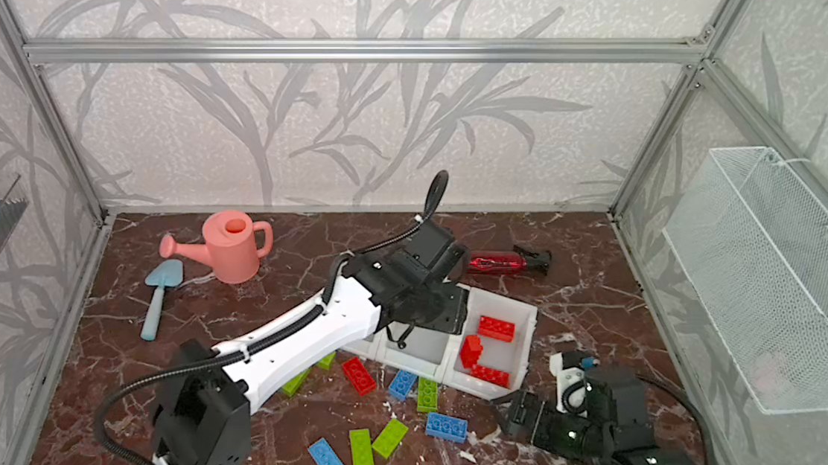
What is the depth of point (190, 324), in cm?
104.4
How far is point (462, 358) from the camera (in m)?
0.977
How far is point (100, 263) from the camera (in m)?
1.143
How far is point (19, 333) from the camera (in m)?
0.986
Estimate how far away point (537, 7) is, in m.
0.927
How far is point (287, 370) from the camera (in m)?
0.536
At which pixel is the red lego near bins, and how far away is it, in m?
(355, 371), 0.957 m
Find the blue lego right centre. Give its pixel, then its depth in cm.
(437, 425), 89.9 cm
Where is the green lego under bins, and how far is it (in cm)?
(427, 387), 93.6 cm
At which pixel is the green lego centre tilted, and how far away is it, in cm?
(388, 438), 88.9 cm
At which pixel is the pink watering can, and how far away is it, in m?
(228, 235), 1.036 m
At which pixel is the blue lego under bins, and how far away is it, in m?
(400, 385), 0.942 m
